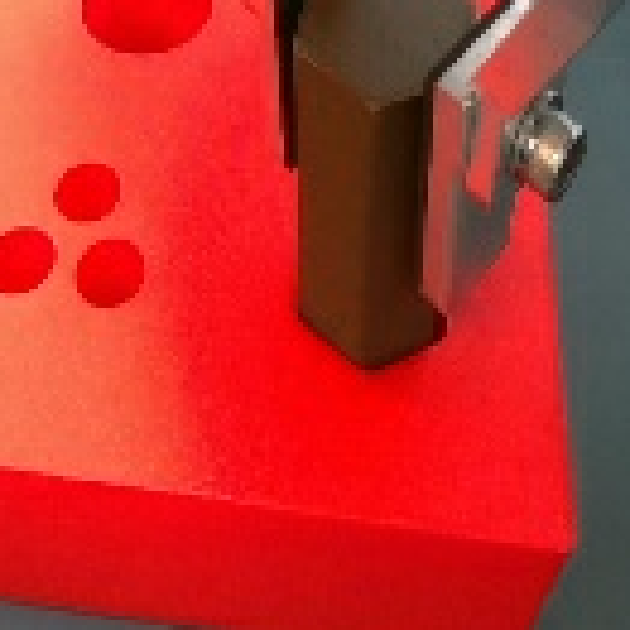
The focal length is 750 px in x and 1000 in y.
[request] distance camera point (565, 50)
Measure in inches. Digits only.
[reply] 4.2
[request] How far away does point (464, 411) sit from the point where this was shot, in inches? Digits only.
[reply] 6.0
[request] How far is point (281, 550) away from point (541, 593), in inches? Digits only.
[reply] 2.1
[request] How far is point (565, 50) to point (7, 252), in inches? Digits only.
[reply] 4.9
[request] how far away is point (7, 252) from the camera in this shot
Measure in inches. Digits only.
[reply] 6.7
